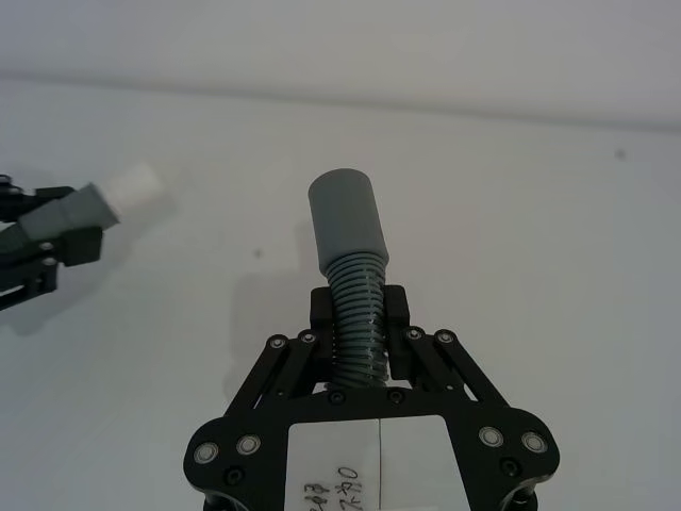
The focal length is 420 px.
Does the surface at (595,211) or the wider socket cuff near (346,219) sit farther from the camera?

the surface at (595,211)

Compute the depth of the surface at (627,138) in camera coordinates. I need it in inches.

10 in, roughly.

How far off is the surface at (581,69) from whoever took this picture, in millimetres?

Roughly 274 mm from the viewpoint.

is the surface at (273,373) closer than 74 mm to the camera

No

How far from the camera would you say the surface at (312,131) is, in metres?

Around 0.26 m.

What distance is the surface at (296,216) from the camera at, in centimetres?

23 cm from the camera.

